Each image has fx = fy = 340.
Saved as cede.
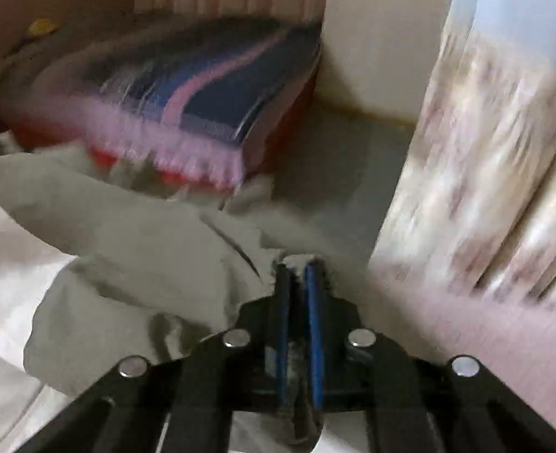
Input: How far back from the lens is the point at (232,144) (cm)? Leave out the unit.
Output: 113.8
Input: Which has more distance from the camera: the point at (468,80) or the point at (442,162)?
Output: point at (442,162)
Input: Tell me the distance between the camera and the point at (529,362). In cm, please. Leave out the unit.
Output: 25.2
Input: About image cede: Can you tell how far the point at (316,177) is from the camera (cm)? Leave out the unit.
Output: 176.8
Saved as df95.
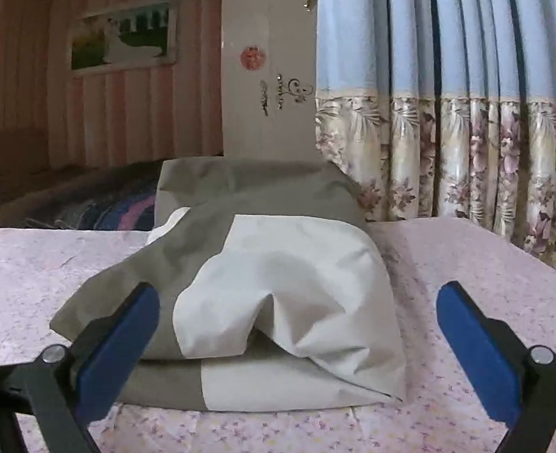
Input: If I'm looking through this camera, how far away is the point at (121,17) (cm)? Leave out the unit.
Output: 274.2
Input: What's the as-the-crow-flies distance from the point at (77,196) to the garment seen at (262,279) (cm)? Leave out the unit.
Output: 192.9
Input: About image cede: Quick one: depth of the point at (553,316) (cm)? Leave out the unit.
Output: 29.0
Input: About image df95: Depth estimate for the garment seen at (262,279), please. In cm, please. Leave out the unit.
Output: 22.5
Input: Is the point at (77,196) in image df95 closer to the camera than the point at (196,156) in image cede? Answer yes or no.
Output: no
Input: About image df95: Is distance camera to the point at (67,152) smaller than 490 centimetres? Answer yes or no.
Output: yes
